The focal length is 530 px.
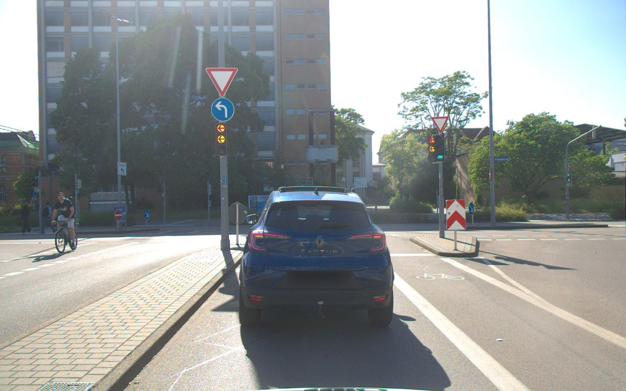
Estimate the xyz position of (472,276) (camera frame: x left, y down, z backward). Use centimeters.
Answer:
(-294, 152, -999)

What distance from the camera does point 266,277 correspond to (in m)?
5.61

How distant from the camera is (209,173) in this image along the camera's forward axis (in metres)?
62.7

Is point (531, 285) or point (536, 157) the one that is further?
point (536, 157)

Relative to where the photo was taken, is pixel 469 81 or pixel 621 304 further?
pixel 469 81

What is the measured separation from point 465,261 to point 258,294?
7556 millimetres

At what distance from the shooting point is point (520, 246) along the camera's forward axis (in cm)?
1526

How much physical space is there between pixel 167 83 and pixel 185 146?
5.92 meters

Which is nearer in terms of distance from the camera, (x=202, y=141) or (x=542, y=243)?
(x=542, y=243)

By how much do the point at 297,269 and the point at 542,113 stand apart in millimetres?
47306

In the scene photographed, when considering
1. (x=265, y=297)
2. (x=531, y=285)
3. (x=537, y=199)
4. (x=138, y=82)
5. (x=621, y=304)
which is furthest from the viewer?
(x=537, y=199)

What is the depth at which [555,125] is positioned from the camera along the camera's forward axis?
140 ft

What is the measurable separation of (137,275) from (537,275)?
7683 millimetres

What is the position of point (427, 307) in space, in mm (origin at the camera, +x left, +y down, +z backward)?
(-1513, 1517, -7249)

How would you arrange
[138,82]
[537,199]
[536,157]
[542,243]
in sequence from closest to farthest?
1. [542,243]
2. [536,157]
3. [138,82]
4. [537,199]

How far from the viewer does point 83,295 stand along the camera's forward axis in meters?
8.22

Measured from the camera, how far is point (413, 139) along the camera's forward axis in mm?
72766

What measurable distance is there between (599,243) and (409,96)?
184 ft

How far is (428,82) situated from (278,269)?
64.5 m

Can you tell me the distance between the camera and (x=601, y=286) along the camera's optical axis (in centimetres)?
897

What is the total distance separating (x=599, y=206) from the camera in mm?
44422

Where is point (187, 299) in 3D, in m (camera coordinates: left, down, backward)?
(1.77, 1.39, -7.12)

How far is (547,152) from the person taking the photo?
42031 mm
